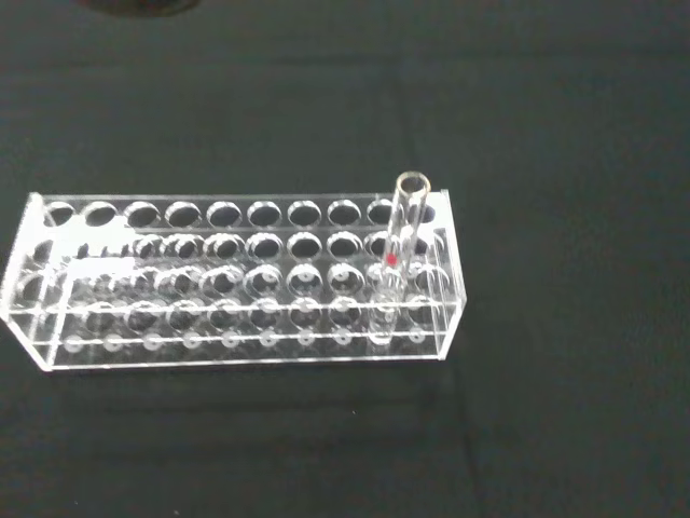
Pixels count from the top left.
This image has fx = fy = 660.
Which has the lower depth value, the cloth at <561, 131> or the test tube at <401, 244>? Answer in a sentence.
In the comparison between the cloth at <561, 131> and the test tube at <401, 244>, the closer to the camera is the test tube.
Looking at this photo, what's the depth of the surface at <147, 242> (cm)? Tell me briefly.
The surface at <147, 242> sits 41.0 centimetres from the camera.
How far apart, point to point, are the test tube at <401, 244> and the cloth at <561, 131> (cm)? Answer in a sentence.
Taking depth into account, the test tube at <401, 244> and the cloth at <561, 131> are 27.6 centimetres apart.
How much distance separates the camera from the surface at <273, 63> (cm)? Answer in a sentence.
The range from the camera to the surface at <273, 63> is 58.3 centimetres.
Taking depth into account, what's the distance between the surface at <649, 31> and the surface at <551, 274> (cm)? Answer in a sentence.
distance from the surface at <649, 31> to the surface at <551, 274> is roughly 31.9 centimetres
I want to know how far the surface at <307, 426> is from the camera. Measure in cm. Answer in a sentence.
The surface at <307, 426> appears at a camera distance of 39.2 centimetres.
